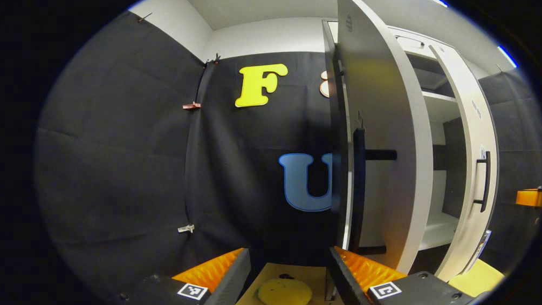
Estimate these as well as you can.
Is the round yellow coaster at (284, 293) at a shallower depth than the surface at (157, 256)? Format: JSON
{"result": true}

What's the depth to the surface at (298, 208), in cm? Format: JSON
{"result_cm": 81.0}

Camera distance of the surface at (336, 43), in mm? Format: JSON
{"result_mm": 359}

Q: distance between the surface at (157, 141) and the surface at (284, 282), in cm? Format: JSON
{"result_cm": 84.7}

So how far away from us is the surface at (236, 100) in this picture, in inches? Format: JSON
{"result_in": 35.5}

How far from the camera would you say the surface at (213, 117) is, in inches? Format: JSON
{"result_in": 35.0}

